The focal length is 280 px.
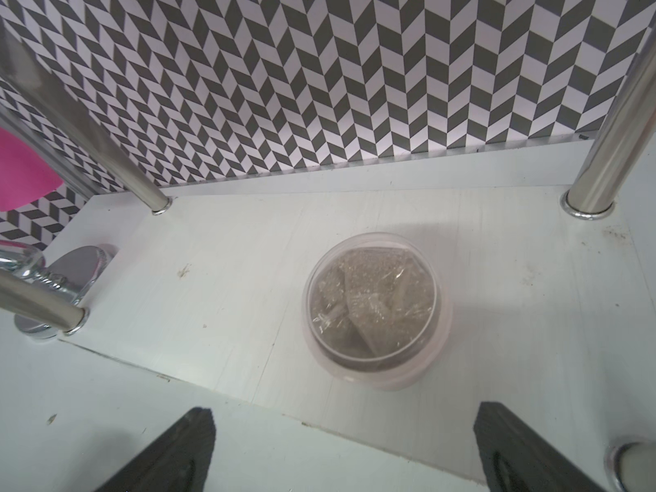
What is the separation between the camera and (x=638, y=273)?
172mm

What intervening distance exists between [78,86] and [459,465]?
2.079 feet

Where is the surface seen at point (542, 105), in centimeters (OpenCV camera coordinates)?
(24.0, -14.7, 31.5)

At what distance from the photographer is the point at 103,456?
0.840 feet

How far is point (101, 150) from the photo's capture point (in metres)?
0.29

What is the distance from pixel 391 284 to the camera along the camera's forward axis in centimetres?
14.4

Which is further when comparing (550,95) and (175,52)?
(175,52)

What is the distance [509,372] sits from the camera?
0.511 feet

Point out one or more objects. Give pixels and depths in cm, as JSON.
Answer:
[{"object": "shelf", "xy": [211, 264], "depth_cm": 27.2}, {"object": "tub", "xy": [376, 309], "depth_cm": 13.6}]

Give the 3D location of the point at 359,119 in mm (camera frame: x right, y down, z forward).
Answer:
(43, -154, 370)

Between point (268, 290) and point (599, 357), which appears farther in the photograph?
point (268, 290)

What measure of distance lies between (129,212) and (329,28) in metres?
0.46

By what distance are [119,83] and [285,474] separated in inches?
20.54

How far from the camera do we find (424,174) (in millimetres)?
368

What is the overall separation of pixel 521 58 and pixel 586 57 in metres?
0.06

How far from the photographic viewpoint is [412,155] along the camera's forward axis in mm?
389

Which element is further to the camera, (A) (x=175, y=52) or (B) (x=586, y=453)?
(A) (x=175, y=52)

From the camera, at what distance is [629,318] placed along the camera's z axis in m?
0.16
